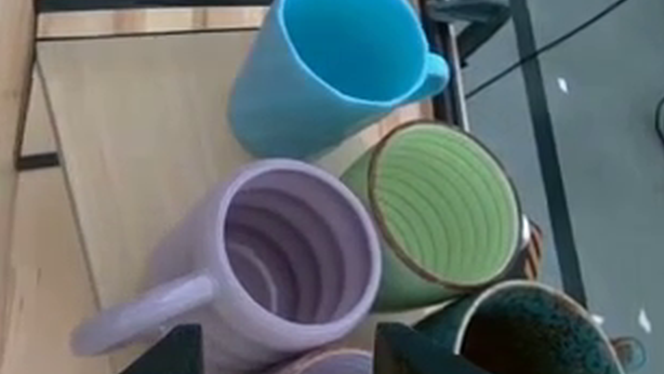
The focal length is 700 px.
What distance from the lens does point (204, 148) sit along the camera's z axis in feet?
1.379

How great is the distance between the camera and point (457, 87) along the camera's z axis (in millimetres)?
733

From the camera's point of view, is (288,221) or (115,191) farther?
(115,191)

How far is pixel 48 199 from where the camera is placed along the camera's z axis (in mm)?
507

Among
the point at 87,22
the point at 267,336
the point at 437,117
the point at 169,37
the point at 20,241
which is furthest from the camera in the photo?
the point at 437,117

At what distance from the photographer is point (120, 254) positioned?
0.370 meters

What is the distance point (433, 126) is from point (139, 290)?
0.177 m

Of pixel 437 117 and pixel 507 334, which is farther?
pixel 437 117

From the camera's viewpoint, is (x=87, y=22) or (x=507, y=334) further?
(x=87, y=22)

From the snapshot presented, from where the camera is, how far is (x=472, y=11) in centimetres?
76.7

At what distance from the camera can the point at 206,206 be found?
0.986 feet

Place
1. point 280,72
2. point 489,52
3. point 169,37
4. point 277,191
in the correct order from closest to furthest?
point 277,191, point 280,72, point 169,37, point 489,52

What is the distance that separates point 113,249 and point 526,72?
1.935 metres

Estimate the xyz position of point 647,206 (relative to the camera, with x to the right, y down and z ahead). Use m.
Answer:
(0.893, 0.061, 2.154)

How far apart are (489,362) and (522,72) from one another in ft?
6.090

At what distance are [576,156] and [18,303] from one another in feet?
6.136

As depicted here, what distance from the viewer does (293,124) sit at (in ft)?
1.282

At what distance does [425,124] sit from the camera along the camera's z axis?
14.48 inches

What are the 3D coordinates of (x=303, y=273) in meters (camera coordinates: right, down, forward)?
(-0.015, 0.042, 0.339)

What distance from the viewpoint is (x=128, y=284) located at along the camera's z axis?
36.6 cm

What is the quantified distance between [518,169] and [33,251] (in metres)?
1.646

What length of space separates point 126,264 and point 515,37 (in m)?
1.987

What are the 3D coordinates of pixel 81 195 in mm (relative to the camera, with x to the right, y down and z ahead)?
(-139, 5, 372)
